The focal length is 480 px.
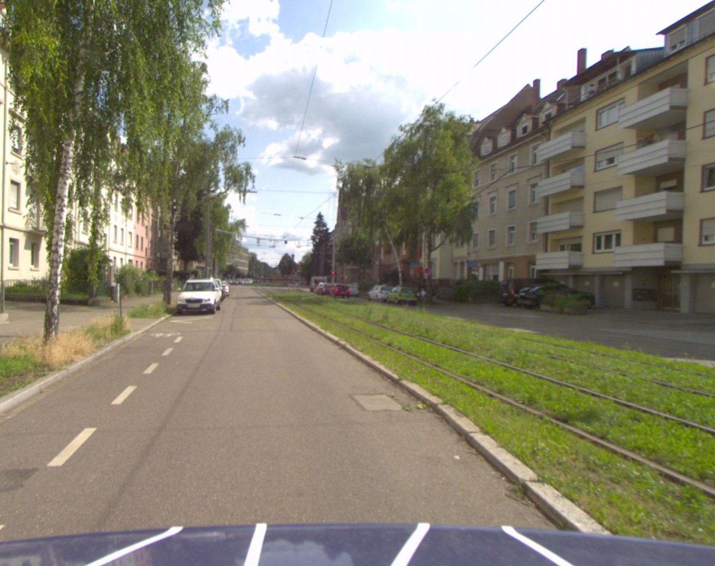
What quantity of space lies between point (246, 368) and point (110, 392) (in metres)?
2.67

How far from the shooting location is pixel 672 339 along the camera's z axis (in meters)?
19.0

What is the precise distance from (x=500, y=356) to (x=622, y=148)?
29.3 m

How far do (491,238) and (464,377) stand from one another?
43.5m

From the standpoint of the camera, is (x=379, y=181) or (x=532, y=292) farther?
(x=379, y=181)

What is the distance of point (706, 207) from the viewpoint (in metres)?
29.3

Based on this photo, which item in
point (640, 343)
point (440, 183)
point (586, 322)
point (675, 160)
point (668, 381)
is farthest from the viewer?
point (440, 183)

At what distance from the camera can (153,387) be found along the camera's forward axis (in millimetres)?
6950

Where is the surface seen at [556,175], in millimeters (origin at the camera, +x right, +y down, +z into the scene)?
(14551, -8359, 41212)

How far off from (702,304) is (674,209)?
17.2 feet

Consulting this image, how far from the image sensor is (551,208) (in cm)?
4144

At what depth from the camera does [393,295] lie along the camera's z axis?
134ft

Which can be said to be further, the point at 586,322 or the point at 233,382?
the point at 586,322

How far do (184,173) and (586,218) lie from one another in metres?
28.9

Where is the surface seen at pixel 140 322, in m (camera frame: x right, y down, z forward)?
(-7.91, 1.41, 16.04)

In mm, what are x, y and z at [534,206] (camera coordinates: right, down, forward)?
(13812, -6292, 43582)

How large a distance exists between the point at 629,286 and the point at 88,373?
3351cm

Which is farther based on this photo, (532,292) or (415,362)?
(532,292)

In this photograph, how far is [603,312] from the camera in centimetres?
3125

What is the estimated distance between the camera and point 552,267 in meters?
39.3

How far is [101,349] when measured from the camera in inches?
372

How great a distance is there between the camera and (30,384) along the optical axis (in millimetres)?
6344

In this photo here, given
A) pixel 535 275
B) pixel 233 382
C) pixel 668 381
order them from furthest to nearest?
pixel 535 275, pixel 668 381, pixel 233 382
